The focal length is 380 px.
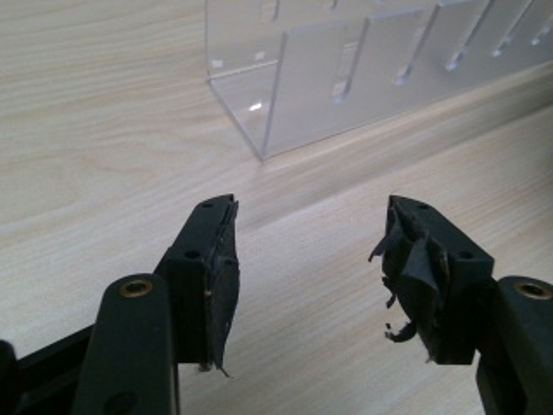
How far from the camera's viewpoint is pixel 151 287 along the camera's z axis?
0.230 ft

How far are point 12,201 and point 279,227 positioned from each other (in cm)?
11.1

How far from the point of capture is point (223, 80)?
21.4 centimetres

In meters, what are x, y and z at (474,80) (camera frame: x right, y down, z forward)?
(0.121, -0.078, 0.227)

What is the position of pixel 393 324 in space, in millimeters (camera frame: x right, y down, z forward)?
(47, 47, 149)

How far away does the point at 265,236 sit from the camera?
16.3 centimetres

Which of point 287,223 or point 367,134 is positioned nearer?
point 287,223

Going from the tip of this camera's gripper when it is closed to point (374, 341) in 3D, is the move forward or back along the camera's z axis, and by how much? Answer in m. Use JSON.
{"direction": "forward", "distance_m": 0.031}

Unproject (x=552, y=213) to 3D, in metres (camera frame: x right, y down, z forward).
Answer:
(0.146, 0.003, 0.196)

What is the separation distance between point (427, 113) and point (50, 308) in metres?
0.22

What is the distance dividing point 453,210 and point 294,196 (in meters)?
0.08

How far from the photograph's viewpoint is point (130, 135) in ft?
0.60

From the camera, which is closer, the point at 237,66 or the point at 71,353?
the point at 71,353

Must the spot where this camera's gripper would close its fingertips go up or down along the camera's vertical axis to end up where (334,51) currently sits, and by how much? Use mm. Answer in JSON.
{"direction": "up", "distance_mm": 68}

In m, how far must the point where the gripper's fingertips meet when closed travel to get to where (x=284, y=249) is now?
0.05

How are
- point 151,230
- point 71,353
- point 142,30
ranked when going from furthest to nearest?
point 142,30, point 151,230, point 71,353

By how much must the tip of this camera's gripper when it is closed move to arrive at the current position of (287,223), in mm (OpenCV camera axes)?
(-6, 0, 55)

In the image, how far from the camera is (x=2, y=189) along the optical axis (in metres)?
0.16

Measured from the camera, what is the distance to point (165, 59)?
0.22m

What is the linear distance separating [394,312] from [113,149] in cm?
14.6

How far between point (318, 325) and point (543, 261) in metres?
0.12

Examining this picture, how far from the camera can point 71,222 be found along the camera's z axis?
0.15 meters

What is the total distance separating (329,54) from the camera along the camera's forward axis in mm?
144

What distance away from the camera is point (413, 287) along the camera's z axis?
86 millimetres

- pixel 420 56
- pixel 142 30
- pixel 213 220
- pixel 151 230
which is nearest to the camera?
pixel 213 220

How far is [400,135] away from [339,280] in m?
0.10

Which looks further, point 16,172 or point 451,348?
point 16,172
